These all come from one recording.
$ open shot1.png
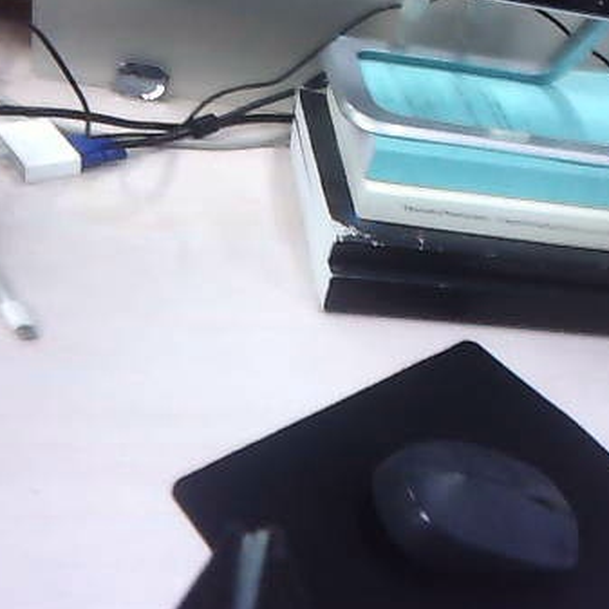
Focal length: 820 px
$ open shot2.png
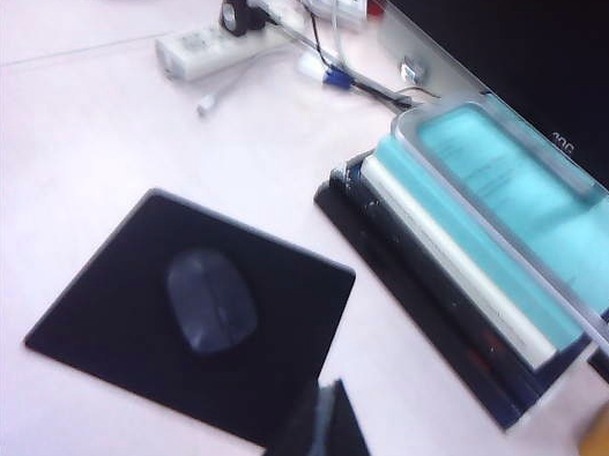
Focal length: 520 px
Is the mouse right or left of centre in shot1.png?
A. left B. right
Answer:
B
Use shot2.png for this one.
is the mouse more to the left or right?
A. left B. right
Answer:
A
